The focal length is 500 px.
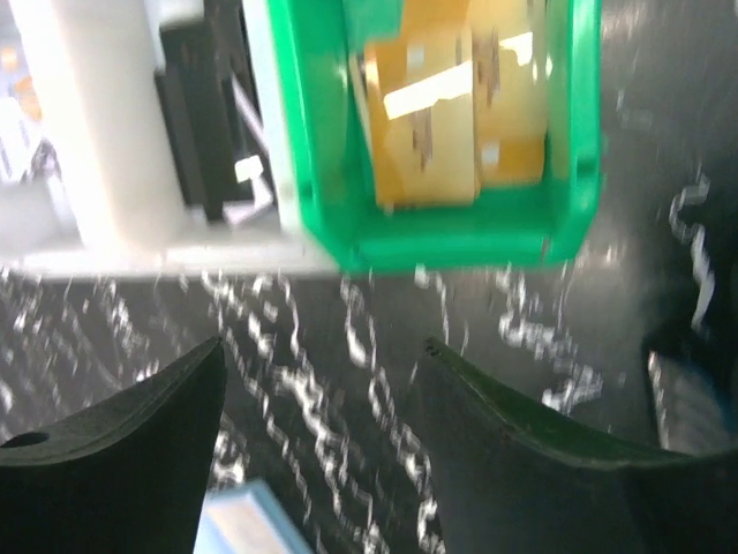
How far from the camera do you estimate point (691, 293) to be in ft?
0.906

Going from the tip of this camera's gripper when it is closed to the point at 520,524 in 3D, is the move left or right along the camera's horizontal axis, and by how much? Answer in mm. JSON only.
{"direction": "right", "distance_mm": 36}

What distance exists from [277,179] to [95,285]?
0.238m

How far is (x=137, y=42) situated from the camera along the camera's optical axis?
275 mm

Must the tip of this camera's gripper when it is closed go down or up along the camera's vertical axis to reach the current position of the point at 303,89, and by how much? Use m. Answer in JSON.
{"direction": "up", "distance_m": 0.098}

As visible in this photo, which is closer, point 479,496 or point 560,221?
point 479,496

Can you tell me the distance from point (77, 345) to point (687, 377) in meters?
0.432

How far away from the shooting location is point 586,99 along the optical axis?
183 millimetres

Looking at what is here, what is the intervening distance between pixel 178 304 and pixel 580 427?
329 millimetres

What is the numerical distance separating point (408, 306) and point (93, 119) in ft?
0.680

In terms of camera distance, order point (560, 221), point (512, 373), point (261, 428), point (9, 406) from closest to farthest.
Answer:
point (560, 221), point (512, 373), point (261, 428), point (9, 406)

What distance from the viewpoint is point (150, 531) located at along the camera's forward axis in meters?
0.082

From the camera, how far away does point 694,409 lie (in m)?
0.265

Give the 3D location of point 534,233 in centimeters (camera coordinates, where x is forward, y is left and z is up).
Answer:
(23.9, -7.6, 2.0)

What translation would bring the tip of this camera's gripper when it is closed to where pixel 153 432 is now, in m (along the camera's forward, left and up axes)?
(-0.065, 0.022, -0.006)

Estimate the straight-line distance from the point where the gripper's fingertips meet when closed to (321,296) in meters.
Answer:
0.183

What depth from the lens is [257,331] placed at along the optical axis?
13.90 inches

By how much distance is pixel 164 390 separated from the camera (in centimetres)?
9.5

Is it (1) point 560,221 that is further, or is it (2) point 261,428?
(2) point 261,428

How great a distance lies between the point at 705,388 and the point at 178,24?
0.335 m

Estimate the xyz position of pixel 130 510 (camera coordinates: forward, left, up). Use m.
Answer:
(0.073, 0.037, -0.036)

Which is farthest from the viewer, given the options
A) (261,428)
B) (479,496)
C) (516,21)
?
(261,428)

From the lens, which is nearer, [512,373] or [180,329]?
[512,373]

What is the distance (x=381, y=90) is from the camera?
263 mm

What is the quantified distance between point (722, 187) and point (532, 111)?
98 millimetres

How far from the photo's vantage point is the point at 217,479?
1.382 feet

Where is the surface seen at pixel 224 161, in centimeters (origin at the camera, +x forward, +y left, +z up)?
(29.9, 8.9, 7.1)
